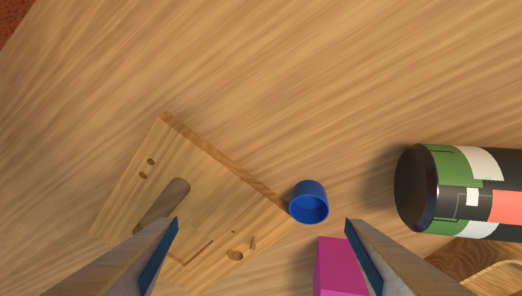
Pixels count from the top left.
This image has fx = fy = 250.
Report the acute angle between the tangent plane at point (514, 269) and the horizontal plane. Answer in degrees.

0°

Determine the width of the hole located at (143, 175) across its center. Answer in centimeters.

1cm

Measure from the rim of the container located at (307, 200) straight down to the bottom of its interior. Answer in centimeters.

2cm

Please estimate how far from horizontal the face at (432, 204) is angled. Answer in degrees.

46°

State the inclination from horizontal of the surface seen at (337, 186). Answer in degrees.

0°

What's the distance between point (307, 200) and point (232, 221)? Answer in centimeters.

8cm

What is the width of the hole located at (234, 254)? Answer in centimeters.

2cm

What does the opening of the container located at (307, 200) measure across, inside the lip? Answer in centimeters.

3cm

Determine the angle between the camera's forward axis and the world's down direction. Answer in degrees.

30°

